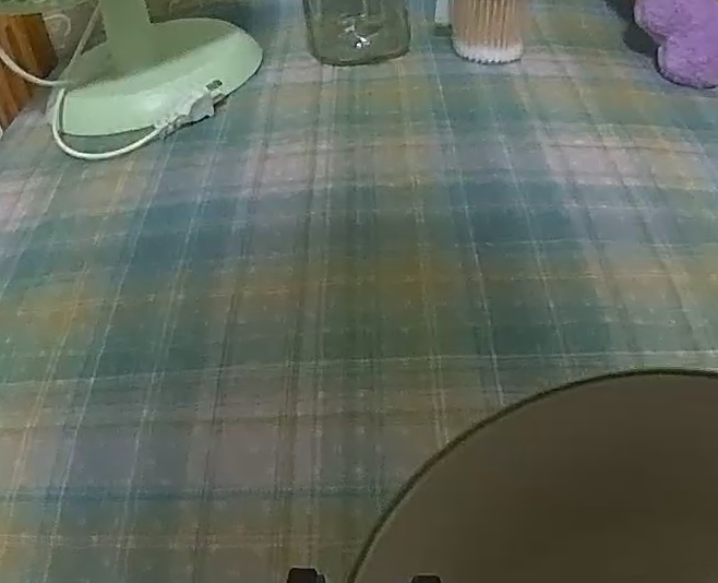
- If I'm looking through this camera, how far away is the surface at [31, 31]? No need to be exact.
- 0.55 meters from the camera.
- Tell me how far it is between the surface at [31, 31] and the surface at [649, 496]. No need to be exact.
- 0.64 meters or so.
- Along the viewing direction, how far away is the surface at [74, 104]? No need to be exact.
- Around 0.45 meters.
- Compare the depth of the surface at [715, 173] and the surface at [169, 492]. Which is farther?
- The surface at [715, 173] is deeper.
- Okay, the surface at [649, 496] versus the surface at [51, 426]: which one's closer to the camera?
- the surface at [649, 496]
